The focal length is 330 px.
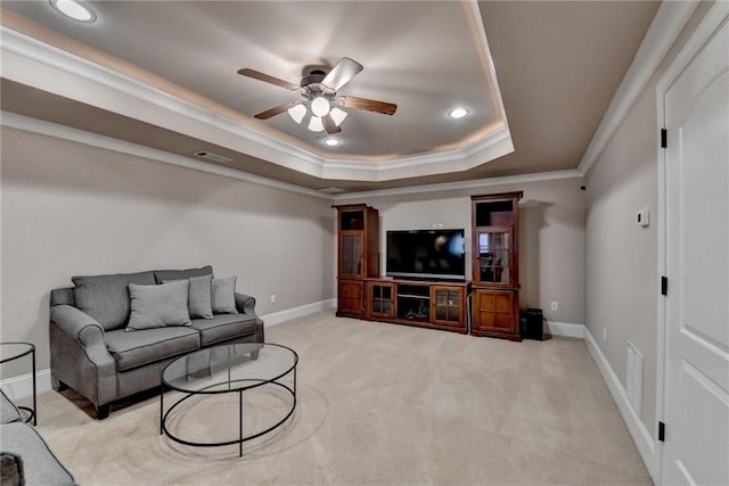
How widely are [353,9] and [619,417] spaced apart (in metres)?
3.20

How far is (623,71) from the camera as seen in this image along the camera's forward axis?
79.6 inches

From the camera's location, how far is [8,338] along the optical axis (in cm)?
270

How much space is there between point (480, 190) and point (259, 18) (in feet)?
13.3

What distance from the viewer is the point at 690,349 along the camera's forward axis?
1.46 meters

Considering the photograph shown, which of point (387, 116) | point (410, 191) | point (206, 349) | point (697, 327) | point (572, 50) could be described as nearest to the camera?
point (697, 327)

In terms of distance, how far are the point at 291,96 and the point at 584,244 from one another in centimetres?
405

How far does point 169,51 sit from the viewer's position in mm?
2334

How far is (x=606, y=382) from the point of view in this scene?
2.90 metres

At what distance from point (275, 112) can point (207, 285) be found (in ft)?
6.28

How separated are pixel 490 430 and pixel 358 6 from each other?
108 inches

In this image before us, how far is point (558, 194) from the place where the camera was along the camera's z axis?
4.61m

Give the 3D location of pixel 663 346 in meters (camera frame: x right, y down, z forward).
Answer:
(1.54, 0.53, 1.72)

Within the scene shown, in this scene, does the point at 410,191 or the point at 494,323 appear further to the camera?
the point at 410,191

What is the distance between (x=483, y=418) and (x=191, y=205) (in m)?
3.79

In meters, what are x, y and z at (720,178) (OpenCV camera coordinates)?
(1.32, -0.24, 1.25)

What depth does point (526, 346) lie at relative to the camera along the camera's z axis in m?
4.04

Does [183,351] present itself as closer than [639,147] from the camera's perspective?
No

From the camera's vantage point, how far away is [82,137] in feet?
10.1

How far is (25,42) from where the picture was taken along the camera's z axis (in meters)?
2.17

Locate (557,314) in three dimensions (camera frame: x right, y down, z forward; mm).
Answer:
(2642, 982, 4582)

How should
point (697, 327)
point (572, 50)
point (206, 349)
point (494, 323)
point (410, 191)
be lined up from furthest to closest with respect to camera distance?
point (410, 191)
point (494, 323)
point (206, 349)
point (572, 50)
point (697, 327)

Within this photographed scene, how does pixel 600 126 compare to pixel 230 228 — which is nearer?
pixel 600 126
